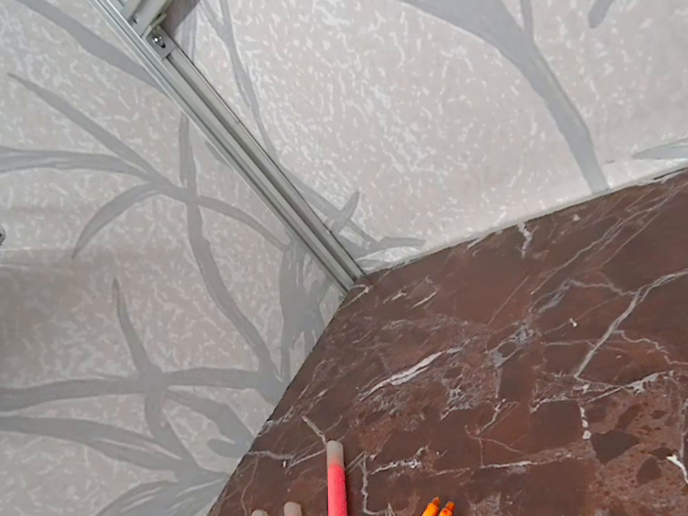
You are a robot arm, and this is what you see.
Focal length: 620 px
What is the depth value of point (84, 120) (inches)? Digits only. 29.6
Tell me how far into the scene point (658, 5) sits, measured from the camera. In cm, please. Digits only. 50.0
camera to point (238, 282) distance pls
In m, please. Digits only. 0.817
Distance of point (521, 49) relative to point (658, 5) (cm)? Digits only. 11.8
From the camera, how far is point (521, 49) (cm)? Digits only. 58.3
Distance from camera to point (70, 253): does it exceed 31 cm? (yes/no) Yes.
